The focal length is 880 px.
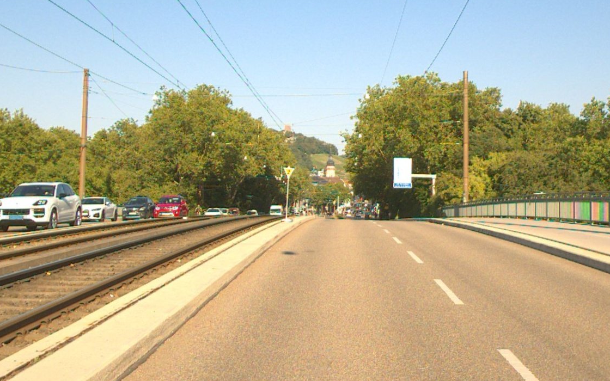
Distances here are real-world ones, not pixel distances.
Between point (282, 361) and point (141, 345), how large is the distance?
1.19 meters

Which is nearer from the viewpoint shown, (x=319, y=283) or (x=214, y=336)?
(x=214, y=336)

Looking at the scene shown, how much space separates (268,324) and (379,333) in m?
1.26

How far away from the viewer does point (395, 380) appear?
22.3ft

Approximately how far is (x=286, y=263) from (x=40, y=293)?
540 centimetres

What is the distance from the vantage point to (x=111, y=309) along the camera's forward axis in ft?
30.6

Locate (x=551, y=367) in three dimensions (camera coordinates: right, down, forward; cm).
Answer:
(206, 141, 725)

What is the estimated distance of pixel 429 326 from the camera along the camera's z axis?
368 inches

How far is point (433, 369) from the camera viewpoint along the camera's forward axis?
710 centimetres

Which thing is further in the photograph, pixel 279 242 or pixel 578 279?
pixel 279 242

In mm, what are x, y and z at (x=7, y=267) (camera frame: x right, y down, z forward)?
(-4584, 1134, 13977)

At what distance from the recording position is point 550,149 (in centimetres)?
7661

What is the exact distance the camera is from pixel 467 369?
281 inches

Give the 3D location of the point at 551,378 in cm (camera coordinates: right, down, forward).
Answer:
(196, 142, 688)

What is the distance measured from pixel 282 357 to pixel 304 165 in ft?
83.9

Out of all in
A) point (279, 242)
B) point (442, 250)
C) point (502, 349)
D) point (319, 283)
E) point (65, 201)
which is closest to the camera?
point (502, 349)

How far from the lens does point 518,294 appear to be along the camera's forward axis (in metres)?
12.0

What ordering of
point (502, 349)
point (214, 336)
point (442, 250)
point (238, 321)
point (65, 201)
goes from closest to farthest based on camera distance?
point (502, 349) → point (214, 336) → point (238, 321) → point (442, 250) → point (65, 201)

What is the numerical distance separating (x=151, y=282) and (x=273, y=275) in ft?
6.84

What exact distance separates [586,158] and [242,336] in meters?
72.3

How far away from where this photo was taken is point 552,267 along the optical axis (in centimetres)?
1594

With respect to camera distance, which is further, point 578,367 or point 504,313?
point 504,313

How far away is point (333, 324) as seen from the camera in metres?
9.48
